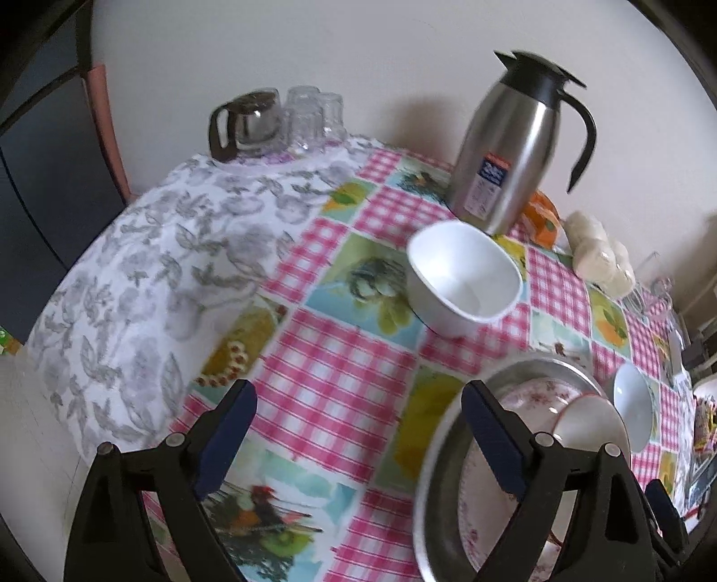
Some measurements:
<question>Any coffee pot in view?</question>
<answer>yep</answer>
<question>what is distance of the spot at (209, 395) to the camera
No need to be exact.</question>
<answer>The depth is 205 mm.</answer>
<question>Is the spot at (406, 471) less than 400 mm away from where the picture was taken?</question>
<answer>yep</answer>
